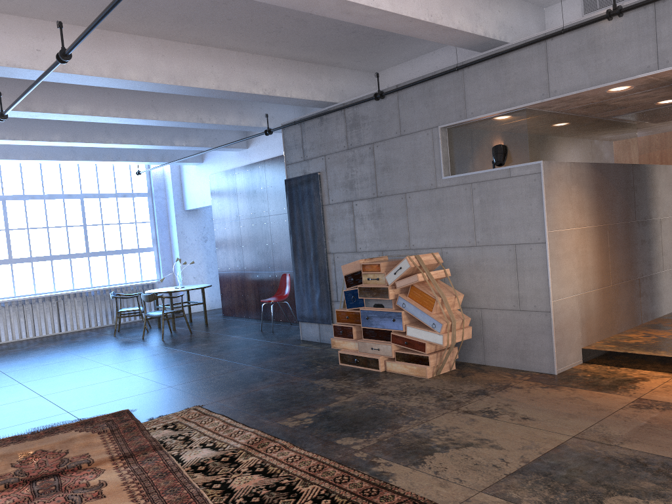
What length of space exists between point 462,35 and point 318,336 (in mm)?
4787

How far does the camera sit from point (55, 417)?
19.2 ft

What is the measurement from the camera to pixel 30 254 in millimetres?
12327

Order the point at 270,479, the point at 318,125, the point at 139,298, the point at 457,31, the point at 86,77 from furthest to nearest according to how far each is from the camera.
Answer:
the point at 139,298
the point at 318,125
the point at 86,77
the point at 457,31
the point at 270,479

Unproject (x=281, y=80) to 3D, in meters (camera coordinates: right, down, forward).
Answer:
(-1.05, -2.43, 7.65)

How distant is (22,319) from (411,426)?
10306mm

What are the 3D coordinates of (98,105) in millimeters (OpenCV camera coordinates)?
(-3557, -2157, 7866)

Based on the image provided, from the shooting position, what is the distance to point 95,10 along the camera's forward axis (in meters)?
5.67

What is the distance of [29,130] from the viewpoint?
9091 mm

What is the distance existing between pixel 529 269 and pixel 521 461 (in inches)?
100

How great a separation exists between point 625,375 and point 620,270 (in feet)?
5.47

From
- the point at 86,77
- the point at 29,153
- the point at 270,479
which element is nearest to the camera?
the point at 270,479

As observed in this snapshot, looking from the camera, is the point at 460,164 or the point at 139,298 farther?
the point at 139,298

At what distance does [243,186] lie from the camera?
39.0 ft

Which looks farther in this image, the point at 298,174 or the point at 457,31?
the point at 298,174

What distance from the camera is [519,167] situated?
5.92m

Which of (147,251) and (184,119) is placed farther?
(147,251)

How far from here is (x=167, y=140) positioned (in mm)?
10559

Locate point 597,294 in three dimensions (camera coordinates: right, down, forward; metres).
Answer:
(2.63, 0.34, 6.45)

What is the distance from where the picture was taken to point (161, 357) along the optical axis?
8.60 metres

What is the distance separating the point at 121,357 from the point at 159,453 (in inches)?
194

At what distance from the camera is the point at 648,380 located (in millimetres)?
5364

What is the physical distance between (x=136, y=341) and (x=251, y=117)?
4479 millimetres
